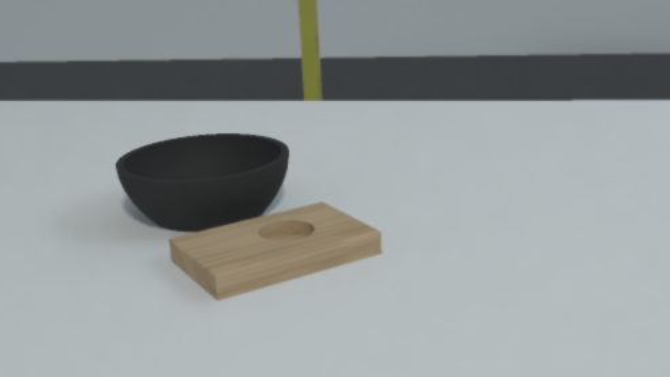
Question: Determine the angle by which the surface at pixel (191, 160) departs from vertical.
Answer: about 21 deg

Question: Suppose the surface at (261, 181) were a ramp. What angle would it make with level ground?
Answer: about 79 deg

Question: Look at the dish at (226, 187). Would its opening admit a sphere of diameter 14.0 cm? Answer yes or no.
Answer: no

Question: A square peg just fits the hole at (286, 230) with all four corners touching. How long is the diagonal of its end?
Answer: about 2.1 cm

